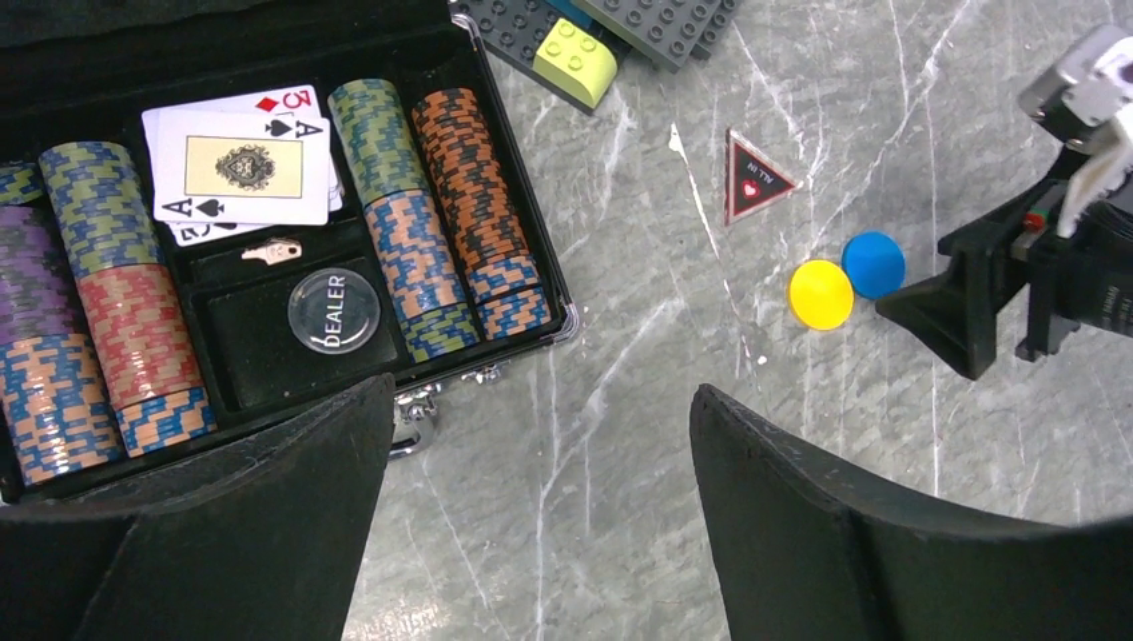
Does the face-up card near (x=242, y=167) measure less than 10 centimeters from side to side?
yes
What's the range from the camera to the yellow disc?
Roughly 40.6 centimeters.
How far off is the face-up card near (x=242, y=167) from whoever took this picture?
Roughly 31.6 centimeters.
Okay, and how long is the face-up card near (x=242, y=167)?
About 8.8 centimeters.
